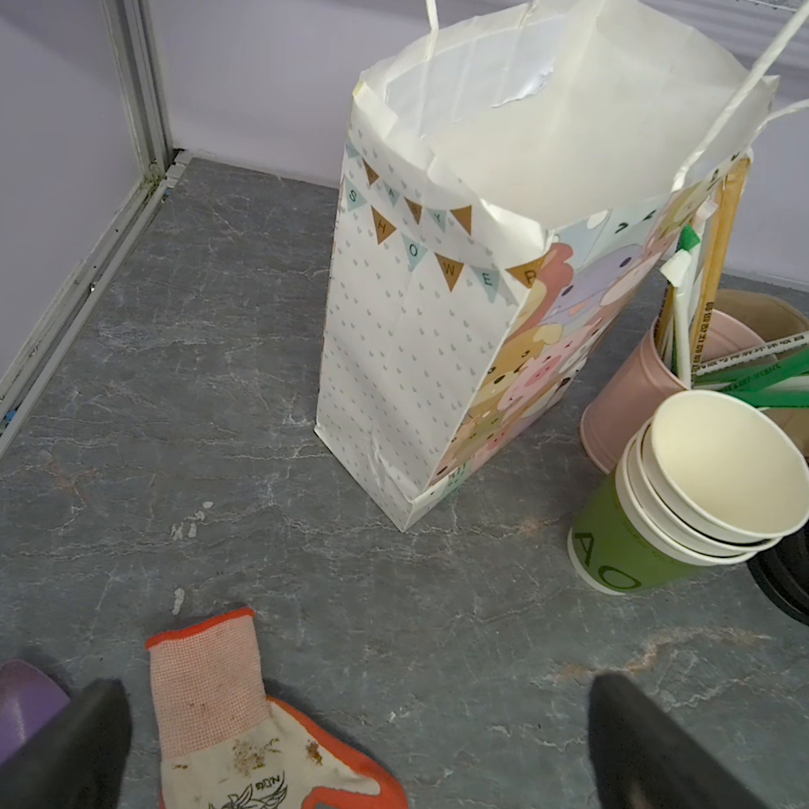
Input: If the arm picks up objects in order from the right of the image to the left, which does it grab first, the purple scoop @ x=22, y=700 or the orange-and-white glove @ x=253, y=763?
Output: the orange-and-white glove
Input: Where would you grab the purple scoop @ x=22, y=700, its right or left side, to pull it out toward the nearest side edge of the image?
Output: left
